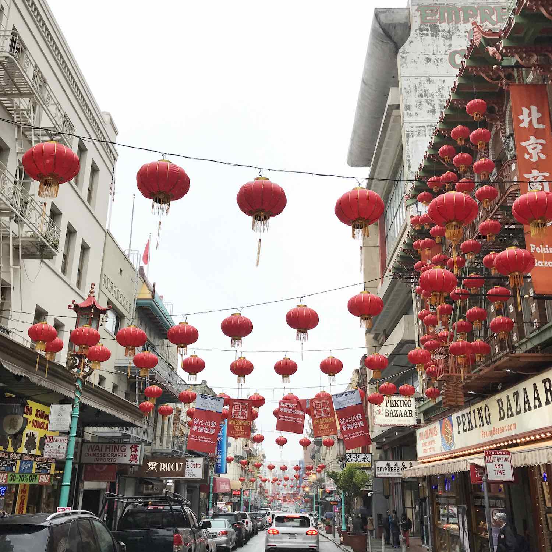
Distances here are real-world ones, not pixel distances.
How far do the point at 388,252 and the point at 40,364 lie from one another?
29635 mm

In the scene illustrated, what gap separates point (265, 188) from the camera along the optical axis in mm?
10125

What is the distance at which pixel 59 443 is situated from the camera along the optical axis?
13.5m

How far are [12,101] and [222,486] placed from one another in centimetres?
5107

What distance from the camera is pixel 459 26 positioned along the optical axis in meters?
36.6

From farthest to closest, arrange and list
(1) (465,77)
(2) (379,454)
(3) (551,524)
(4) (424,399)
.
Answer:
(2) (379,454) > (4) (424,399) > (1) (465,77) > (3) (551,524)

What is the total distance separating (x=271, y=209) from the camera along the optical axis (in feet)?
33.9

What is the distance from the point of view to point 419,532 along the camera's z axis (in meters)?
29.8

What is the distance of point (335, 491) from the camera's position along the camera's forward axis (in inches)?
2044

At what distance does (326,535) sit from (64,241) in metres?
32.9

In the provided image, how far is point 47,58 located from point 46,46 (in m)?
0.40

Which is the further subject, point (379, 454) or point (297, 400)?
point (379, 454)

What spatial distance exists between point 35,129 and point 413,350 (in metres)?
14.9

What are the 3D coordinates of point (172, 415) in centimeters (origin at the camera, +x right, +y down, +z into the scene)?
(-824, 1112, 4366)

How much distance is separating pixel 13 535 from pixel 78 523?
1.23m

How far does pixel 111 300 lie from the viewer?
28.6m

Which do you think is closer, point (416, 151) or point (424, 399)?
point (424, 399)

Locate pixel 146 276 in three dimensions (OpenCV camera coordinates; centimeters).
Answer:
(-888, 1, 3753)

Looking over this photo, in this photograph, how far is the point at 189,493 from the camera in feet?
167

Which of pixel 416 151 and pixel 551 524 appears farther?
pixel 416 151

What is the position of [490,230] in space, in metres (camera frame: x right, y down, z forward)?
(5.24, -1.11, 13.35)

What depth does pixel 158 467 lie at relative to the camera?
30031 millimetres

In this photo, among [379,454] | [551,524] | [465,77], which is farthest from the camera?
[379,454]
